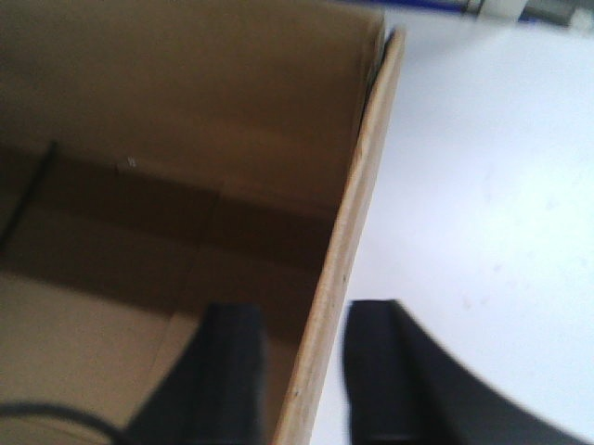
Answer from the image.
When point (586, 265) and the box at (186, 102) are compared by distance to the camera, the closer is the box at (186, 102).
The table at (482, 167) is at a depth of 51.4 cm.
The image puts point (452, 146) at a depth of 52.5 cm.
